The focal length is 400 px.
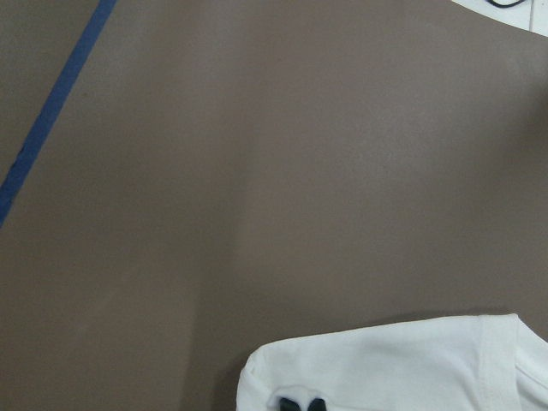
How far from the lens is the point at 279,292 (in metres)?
0.240

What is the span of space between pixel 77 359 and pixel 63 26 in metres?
0.202

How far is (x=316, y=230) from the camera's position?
25.5cm

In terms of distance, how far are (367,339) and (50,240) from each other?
0.189m

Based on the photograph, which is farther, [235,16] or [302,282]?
[235,16]

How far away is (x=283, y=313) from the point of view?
23.8 cm

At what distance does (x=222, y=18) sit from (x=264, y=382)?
238 mm

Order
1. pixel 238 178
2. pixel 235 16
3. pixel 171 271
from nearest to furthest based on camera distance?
pixel 171 271 → pixel 238 178 → pixel 235 16

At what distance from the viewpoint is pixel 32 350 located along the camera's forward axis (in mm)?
205

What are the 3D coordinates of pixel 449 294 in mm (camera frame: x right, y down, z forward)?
(116, 58, 264)

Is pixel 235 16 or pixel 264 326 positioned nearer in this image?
pixel 264 326

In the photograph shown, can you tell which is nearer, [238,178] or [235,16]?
[238,178]

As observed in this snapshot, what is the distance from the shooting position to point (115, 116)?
0.805 feet

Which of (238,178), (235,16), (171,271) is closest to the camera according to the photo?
(171,271)

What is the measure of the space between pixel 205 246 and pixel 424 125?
18.2 centimetres

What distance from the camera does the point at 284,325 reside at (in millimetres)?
236

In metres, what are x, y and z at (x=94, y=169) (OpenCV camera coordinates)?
(-0.106, -0.022, 0.235)

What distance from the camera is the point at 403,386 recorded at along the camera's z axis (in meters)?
0.234

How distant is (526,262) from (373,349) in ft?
0.454

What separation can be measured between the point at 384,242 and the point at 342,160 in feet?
0.202

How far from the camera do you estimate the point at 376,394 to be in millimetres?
231

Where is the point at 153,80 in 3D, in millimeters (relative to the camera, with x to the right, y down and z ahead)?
(-78, -82, 257)

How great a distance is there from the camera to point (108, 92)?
24.8 centimetres
